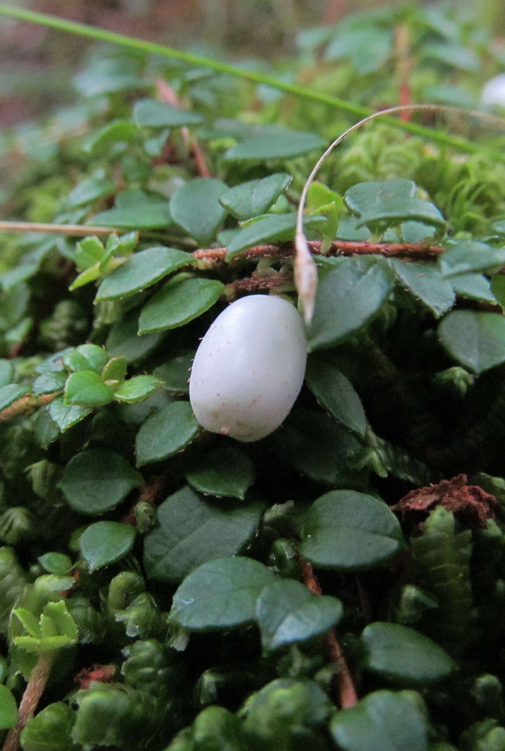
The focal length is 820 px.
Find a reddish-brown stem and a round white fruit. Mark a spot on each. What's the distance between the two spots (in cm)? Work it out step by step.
Reddish-brown stem: at (333, 251), depth ≈ 5.0 cm
Round white fruit: at (249, 368), depth ≈ 4.5 cm
Offset in the image plane ≈ 0.9 cm
Depth offset = 5.0 - 4.5 = 0.5 cm
Total distance = √(offset in the image plane² + depth offset²) = √(0.9² + 0.5²) = 1.0 cm
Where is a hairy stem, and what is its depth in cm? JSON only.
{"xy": [332, 647], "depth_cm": 4.2}
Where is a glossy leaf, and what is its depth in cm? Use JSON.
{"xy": [196, 533], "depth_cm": 4.8}
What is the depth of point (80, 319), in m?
0.07
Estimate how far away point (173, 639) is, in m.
0.05
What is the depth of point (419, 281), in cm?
4.8
